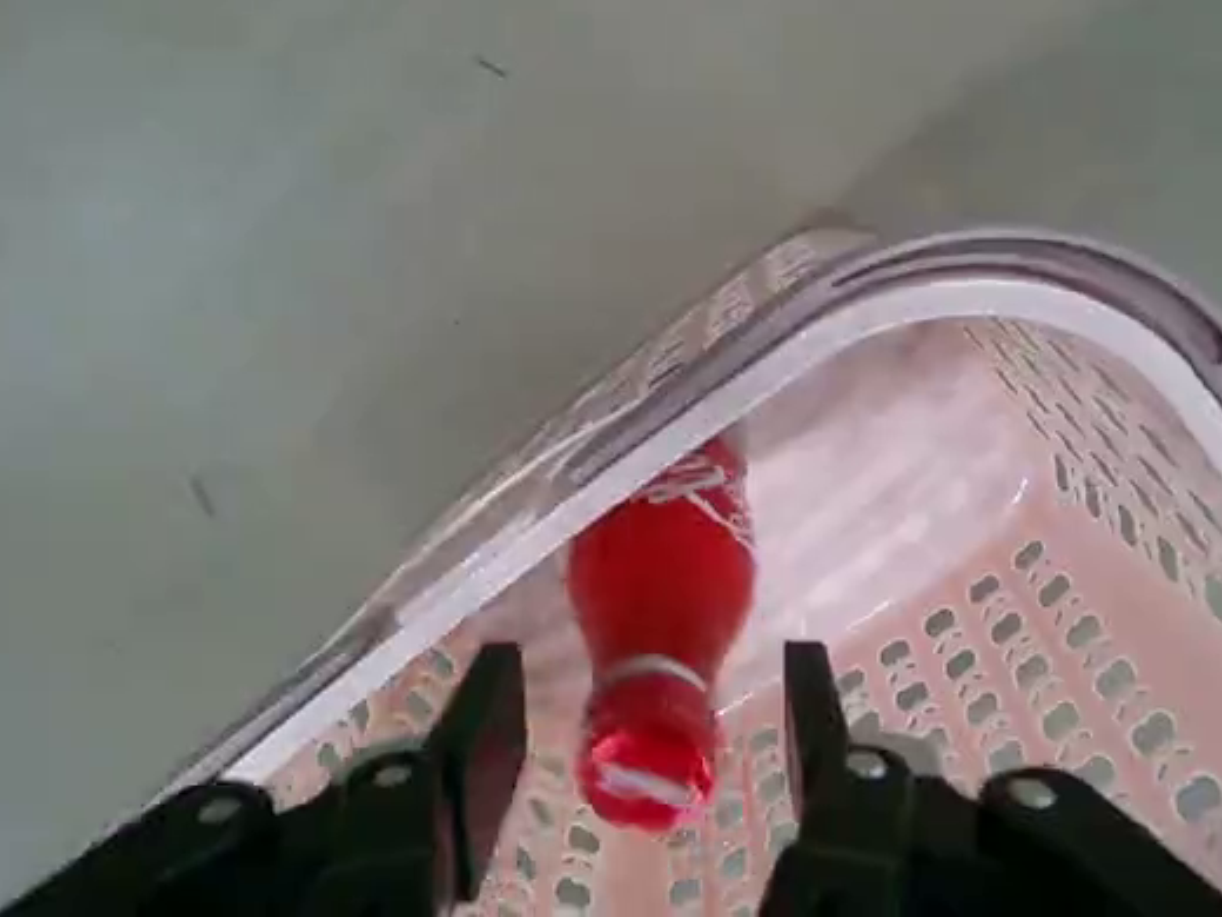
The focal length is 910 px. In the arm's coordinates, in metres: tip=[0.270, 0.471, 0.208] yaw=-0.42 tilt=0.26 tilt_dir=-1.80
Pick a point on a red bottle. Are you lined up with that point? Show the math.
Red bottle: pixel (666, 565)
Spot straight below the gripper: (660, 309)
Gap right in the picture ≈ 0.001 m
Gap up in the picture ≈ -0.041 m
Picture right, in the arm's axes = (cos(yaw), sin(yaw)) = (cos(-0.42), sin(-0.42)) = (0.913, -0.408)
Picture up, in the arm's axes = (-sin(yaw), cos(yaw)) = (0.408, 0.913)
Move = gap right * picture right + gap up * picture up = 0.001 * (0.913, -0.408) + (-0.041) * (0.408, 0.913) = (-0.016, -0.038) m
New position = tip + move = (0.270, 0.471) + (-0.016, -0.038) = (0.254, 0.433) m
Distance to move = sqrt((-0.016)^2 + (-0.038)^2) = 0.041 m
Lined up (within 0.02 m)? 0.041 >= 0.02, so no
